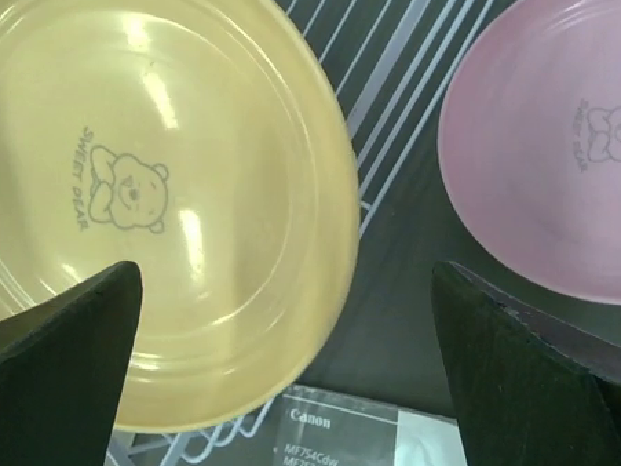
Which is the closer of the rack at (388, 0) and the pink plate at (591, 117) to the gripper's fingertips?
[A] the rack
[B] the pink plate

B

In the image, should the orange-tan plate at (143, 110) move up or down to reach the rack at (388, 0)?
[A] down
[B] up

B

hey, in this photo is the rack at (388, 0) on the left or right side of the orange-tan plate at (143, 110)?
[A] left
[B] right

B

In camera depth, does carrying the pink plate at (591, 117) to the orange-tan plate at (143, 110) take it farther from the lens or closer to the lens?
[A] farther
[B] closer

B

